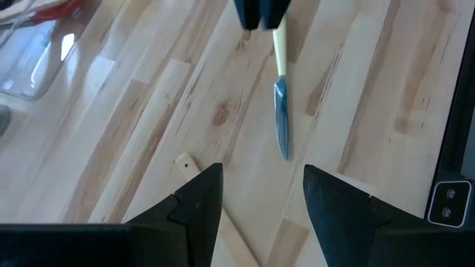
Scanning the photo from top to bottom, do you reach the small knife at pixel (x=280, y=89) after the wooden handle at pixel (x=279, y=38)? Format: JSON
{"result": "yes"}
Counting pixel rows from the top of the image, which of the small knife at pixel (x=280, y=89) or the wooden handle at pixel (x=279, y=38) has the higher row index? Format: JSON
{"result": "the small knife"}
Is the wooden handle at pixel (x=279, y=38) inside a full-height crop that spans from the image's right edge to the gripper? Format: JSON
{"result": "yes"}
